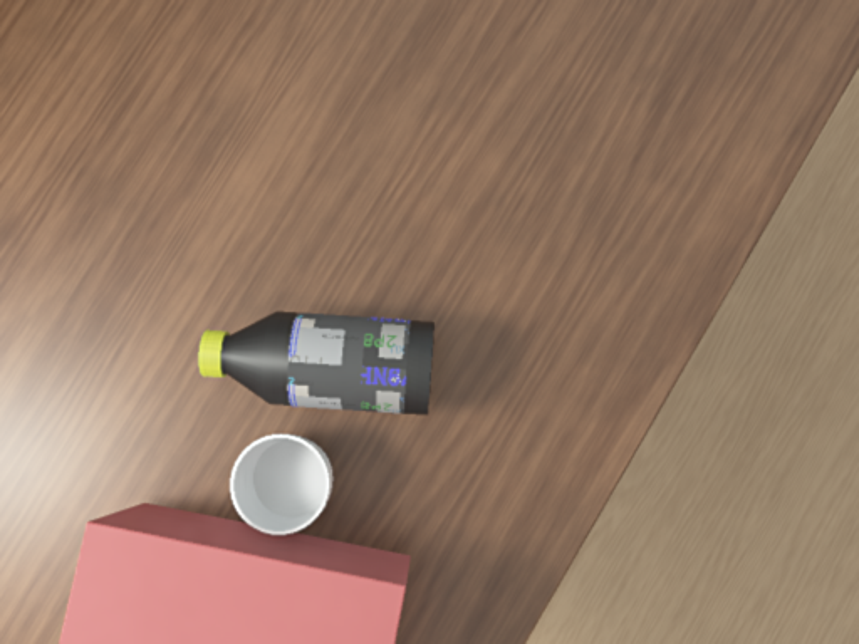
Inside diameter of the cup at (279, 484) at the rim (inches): 2.2 inches
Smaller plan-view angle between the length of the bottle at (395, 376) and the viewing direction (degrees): 82 deg
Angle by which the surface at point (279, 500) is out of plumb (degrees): 90 deg
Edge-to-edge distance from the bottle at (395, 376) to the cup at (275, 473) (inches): 0.7 inches
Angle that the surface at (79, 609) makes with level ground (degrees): 0 deg
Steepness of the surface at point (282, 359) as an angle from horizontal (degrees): 4 deg
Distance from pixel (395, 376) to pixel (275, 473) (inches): 4.6 inches
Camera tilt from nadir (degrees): 6 deg
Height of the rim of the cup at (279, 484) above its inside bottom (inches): 1.8 inches
